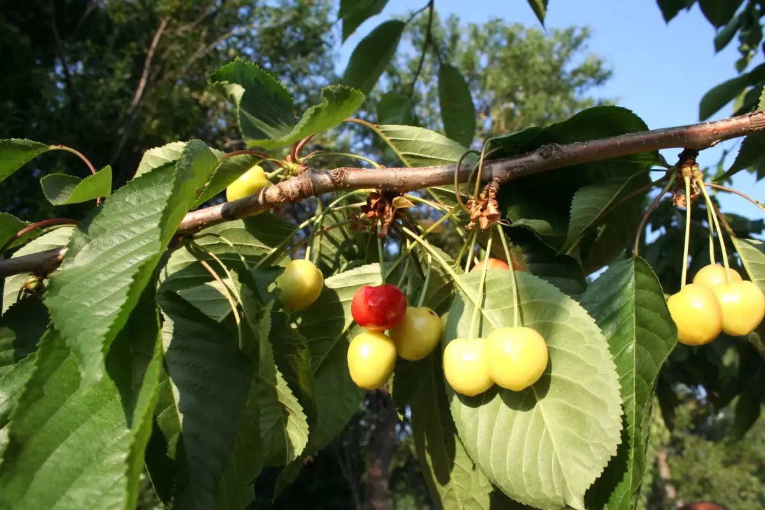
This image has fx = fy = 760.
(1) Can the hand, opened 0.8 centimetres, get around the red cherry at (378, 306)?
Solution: no
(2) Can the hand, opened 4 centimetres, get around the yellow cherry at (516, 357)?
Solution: yes
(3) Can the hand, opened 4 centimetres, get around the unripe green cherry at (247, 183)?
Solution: yes
